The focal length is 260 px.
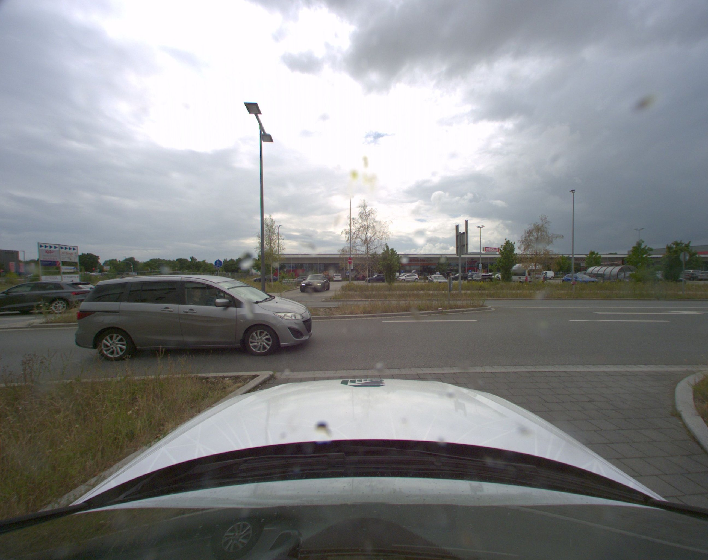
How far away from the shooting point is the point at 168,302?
5240 millimetres

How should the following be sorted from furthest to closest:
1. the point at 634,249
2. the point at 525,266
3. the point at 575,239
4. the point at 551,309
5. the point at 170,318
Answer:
the point at 634,249, the point at 575,239, the point at 525,266, the point at 551,309, the point at 170,318

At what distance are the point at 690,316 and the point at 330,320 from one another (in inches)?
480

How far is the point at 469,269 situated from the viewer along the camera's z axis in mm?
66813

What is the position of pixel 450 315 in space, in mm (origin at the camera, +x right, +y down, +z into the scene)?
(3255, 1296, 9414)

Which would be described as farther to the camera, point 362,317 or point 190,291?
point 362,317

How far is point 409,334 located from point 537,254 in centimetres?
2141

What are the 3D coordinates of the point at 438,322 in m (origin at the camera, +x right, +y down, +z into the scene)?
(2.44, 1.33, 8.15)

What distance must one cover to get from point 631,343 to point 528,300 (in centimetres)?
951

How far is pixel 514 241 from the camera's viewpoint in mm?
27896

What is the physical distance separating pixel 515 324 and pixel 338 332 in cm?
524

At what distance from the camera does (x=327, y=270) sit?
225 ft

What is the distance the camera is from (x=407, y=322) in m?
8.19

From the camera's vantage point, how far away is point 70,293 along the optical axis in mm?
11547

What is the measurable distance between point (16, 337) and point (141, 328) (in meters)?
5.43

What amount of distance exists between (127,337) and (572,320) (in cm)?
1160

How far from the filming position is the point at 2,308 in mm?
11252

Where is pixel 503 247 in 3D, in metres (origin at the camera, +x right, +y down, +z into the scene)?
(15.77, -3.32, 28.92)

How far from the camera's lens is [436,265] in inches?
2611

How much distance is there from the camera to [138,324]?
16.6 ft

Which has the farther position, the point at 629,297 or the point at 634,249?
the point at 634,249

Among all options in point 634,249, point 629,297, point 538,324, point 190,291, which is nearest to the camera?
point 190,291

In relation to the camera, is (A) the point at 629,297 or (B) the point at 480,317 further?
(A) the point at 629,297
